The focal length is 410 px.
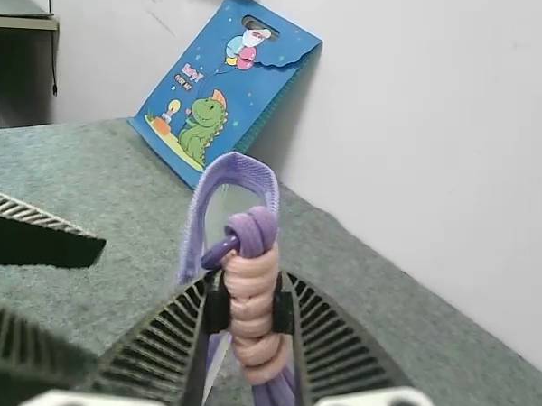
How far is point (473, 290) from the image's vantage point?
473 mm

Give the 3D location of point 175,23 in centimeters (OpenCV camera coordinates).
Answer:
(-17.3, -32.7, 74.6)

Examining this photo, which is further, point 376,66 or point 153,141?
point 153,141

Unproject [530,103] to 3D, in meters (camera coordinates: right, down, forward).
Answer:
(0.253, -0.097, 0.392)

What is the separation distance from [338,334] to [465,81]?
41.6 cm

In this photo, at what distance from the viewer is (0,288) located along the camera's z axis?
367 mm

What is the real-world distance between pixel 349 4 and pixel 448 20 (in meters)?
0.13

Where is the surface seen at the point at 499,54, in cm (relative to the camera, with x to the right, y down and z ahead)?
(22.7, -14.8, 40.0)

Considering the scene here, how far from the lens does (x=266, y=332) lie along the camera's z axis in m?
0.11

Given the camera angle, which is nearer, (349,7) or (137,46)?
(349,7)

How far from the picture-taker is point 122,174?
55.8 cm

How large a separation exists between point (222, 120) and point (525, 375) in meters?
0.47

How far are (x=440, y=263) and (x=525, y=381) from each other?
0.478ft

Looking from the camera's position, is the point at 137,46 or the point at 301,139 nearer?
the point at 301,139

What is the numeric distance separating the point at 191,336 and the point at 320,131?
0.50m

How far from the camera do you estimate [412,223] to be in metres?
0.51

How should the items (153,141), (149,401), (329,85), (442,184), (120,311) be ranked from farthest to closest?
1. (153,141)
2. (329,85)
3. (442,184)
4. (120,311)
5. (149,401)

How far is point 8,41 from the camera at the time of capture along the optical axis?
1286 millimetres

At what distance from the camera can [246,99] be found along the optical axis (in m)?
0.56

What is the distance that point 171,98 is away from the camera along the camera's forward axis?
624 millimetres

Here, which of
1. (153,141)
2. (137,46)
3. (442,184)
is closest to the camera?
(442,184)

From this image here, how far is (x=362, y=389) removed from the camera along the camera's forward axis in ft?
0.25

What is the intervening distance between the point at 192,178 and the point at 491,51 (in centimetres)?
38.4
